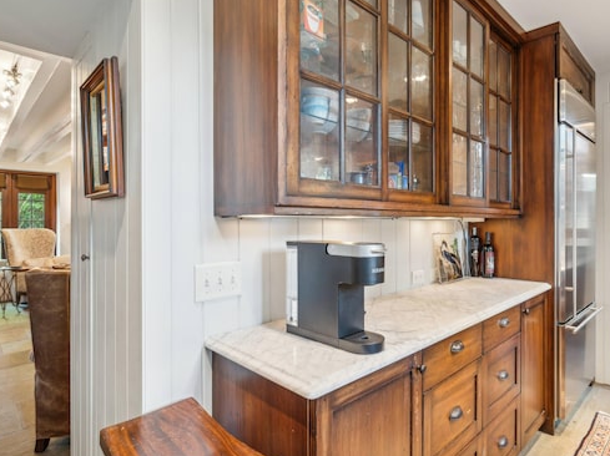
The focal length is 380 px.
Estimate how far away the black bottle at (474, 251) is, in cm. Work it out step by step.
Opposite edges: (474, 226), (474, 276)
Real size ≈ 35.3 cm
Apparent size = 276 - 226 = 50 px
Distance = focal length * real size / apparent size = 380 * 35.3 / 50 = 268.3 cm
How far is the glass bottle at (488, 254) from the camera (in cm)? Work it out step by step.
Opposite edges: (487, 231), (487, 277)
Real size ≈ 31.5 cm
Apparent size = 277 - 231 = 46 px
Distance = focal length * real size / apparent size = 380 * 31.5 / 46 = 260.2 cm
